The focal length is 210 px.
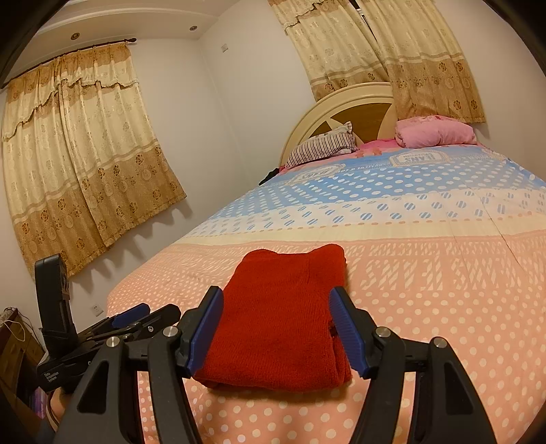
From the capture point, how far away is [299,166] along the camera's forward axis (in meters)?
1.559

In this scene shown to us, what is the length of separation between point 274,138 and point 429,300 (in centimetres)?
215.6

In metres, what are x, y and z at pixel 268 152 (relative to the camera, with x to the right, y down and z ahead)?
(-0.067, -0.918, 2.172)

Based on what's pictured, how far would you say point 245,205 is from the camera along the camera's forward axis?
3.410ft

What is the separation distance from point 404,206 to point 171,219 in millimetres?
1739

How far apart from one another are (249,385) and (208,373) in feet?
0.165

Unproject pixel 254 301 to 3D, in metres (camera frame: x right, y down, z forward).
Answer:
(-0.028, 0.092, 0.286)

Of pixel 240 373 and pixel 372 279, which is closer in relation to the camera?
pixel 240 373

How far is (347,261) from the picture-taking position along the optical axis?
36.7cm

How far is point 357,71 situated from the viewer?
1.282m

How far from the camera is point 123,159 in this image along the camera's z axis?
4.202 feet

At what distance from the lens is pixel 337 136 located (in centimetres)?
148.8

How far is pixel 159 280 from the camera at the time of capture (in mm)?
572

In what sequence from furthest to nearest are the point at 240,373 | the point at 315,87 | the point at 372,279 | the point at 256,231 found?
the point at 315,87
the point at 256,231
the point at 372,279
the point at 240,373

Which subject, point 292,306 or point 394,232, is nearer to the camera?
point 292,306

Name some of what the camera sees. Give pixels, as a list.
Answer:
- socket (96, 309)

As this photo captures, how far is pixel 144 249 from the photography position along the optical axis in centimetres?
147.3

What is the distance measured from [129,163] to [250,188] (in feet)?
4.734
